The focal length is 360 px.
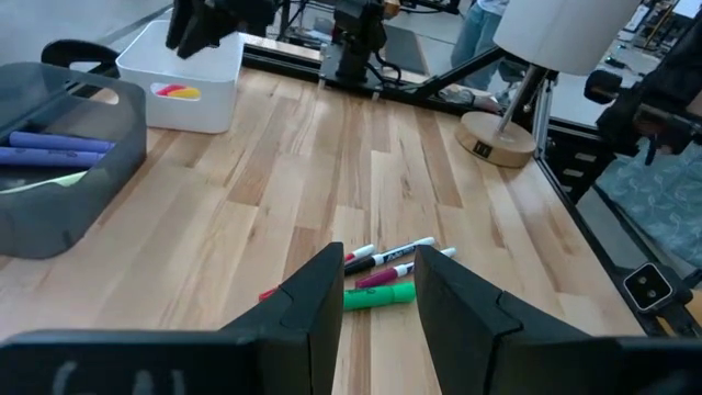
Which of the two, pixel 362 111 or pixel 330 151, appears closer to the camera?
pixel 330 151

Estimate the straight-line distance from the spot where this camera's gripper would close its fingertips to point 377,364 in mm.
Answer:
226

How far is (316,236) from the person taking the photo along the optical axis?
1.295 ft

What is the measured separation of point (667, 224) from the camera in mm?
2091

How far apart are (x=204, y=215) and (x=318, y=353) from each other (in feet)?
1.154

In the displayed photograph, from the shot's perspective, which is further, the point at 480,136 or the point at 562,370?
the point at 480,136

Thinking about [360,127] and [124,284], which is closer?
[124,284]

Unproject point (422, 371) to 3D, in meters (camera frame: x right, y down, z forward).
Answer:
(0.060, 0.147, 0.305)

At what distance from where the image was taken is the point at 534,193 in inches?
22.44

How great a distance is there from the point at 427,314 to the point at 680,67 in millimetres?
844

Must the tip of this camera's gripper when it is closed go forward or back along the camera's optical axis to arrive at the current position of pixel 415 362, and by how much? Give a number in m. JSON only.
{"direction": "forward", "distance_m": 0.200}

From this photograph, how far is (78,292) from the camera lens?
0.288 metres

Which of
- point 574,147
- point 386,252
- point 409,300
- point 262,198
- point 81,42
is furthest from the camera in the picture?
point 574,147

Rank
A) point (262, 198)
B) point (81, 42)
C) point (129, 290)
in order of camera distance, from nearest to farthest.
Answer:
point (129, 290) < point (262, 198) < point (81, 42)

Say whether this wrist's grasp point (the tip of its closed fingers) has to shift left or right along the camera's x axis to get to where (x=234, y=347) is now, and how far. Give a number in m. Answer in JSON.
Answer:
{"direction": "left", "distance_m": 0.022}

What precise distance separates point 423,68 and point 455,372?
3284mm

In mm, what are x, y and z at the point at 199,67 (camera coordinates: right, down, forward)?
(-255, -219, 583)

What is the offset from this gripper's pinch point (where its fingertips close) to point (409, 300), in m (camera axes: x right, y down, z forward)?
(0.045, 0.079, 0.240)

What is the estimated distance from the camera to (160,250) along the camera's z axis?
0.336 meters

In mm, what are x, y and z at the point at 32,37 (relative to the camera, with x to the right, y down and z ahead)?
(-2147, -1086, 2357)

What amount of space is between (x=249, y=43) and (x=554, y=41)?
568 millimetres

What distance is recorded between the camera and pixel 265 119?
0.558m

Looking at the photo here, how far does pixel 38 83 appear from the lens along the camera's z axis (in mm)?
390

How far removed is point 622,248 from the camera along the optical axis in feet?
6.846

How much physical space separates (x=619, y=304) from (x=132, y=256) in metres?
0.534

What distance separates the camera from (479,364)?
2.57 inches

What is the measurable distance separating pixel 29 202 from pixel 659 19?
19.508 ft
